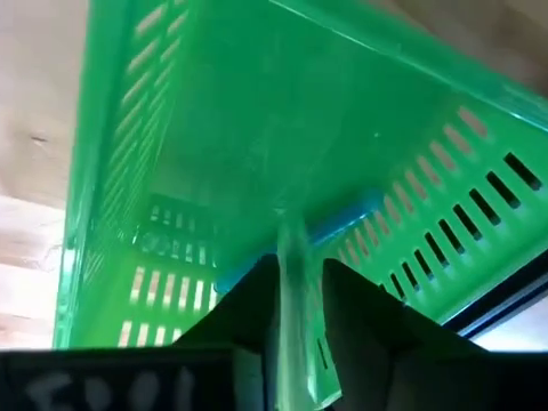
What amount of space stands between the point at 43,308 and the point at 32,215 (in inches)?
2.75

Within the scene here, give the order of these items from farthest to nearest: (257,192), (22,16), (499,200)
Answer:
(257,192), (499,200), (22,16)

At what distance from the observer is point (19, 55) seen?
3.99 inches

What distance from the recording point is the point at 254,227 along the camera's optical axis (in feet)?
0.507

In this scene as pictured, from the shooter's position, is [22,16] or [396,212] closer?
[22,16]

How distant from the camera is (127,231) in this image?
138 millimetres

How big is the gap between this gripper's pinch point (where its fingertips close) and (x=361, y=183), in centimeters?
5.0

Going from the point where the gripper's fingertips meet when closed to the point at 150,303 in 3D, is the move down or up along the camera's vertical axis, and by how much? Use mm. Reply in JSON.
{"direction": "down", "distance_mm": 20}

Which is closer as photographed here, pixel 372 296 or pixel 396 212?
pixel 372 296

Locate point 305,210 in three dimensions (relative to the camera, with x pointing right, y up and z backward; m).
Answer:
(0.013, -0.002, -0.151)

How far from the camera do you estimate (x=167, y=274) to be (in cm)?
16.0

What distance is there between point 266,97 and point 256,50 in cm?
1.5

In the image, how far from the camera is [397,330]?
65mm

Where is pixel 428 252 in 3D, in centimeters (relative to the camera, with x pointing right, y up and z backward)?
(5.5, -1.7, -13.2)

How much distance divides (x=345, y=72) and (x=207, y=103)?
4.4cm

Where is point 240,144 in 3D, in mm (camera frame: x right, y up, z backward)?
(-12, 21, -127)

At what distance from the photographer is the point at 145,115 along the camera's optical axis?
10.5cm

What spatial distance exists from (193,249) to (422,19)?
11.8cm

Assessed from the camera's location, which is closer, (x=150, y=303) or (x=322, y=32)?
(x=322, y=32)

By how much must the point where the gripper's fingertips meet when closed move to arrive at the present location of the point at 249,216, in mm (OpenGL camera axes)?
(-19, 16, -40)

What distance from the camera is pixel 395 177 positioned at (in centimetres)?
14.2

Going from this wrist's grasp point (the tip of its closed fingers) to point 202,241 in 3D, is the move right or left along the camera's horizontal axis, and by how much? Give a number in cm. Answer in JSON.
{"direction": "left", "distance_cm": 4.0}

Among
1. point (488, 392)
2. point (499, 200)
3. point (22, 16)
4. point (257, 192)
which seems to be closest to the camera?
point (488, 392)

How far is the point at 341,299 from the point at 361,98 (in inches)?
2.62

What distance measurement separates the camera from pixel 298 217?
15.2cm

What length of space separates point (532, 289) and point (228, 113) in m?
0.183

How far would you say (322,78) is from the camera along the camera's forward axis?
0.372 ft
